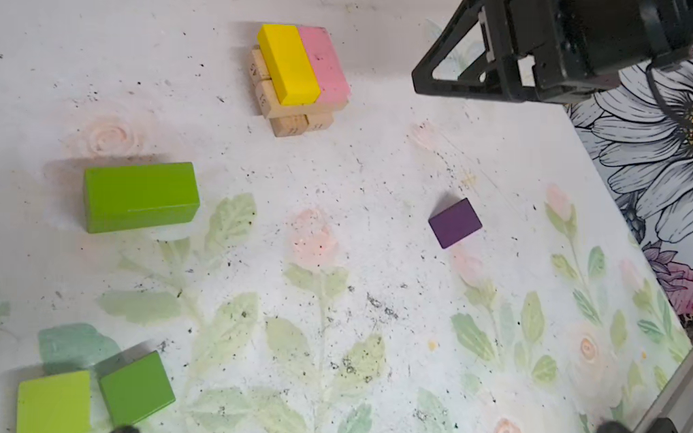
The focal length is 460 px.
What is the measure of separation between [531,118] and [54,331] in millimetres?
532

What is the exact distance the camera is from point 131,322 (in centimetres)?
28.4

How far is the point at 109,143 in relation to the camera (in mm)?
313

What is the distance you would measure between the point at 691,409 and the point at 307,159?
1.683 ft

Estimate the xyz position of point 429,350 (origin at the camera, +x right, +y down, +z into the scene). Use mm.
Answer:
(69, 101, 376)

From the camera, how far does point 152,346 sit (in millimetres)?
285

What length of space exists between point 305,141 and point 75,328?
0.205 meters

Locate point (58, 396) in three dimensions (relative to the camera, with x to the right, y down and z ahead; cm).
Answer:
(-14.3, 8.4, 24.3)

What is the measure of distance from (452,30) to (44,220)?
0.860 ft

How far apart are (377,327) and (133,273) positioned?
0.176 metres

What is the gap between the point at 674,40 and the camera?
20.9 centimetres

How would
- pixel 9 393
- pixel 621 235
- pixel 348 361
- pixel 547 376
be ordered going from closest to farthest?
1. pixel 9 393
2. pixel 348 361
3. pixel 547 376
4. pixel 621 235

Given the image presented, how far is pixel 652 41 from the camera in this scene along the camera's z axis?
211mm

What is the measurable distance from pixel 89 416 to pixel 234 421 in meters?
0.080

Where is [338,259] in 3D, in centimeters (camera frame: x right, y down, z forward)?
(-0.5, 3.0, 36.5)

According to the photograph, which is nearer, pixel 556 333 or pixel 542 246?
pixel 556 333

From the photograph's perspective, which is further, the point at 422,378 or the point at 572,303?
the point at 572,303

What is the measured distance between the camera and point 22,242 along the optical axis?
0.272 metres

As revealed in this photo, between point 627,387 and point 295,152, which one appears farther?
point 627,387

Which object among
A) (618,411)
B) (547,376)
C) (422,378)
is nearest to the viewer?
(422,378)

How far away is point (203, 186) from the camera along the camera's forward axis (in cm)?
33.4

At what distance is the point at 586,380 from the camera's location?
0.453m

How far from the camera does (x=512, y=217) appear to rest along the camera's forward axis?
0.486 metres
